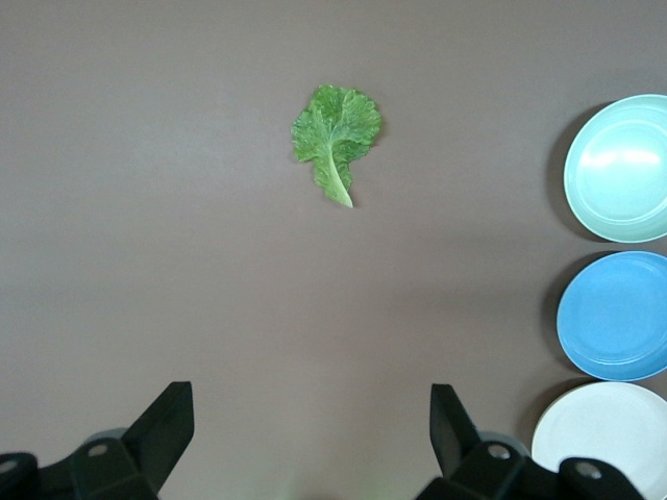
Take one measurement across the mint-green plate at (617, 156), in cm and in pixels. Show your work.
Physical size ~ 18.8 cm
Edge pixels: (615, 102), (615, 241)
Size in pixels = 241 - 102 = 139 px
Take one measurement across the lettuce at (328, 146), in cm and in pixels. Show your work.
Physical size ~ 14.0 cm
Edge pixels: (316, 182), (349, 88)
Size in pixels = sqrt((349 - 316)**2 + (182 - 88)**2) = 100 px
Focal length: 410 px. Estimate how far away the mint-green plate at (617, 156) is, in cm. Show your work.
Distance from the camera = focal length * physical size / size in pixels = 410 * 18.8 / 139 = 55.5 cm
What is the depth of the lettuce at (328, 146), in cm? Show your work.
Distance from the camera = focal length * physical size / size in pixels = 410 * 14.0 / 100 = 57.4 cm
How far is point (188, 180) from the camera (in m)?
0.61
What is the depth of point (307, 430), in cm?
66.8
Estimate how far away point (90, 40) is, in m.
0.58
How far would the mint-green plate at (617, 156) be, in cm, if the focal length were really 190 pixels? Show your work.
Distance from the camera = focal length * physical size / size in pixels = 190 * 18.8 / 139 = 25.7 cm
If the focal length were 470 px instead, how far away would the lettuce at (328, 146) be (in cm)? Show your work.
Distance from the camera = focal length * physical size / size in pixels = 470 * 14.0 / 100 = 65.8 cm
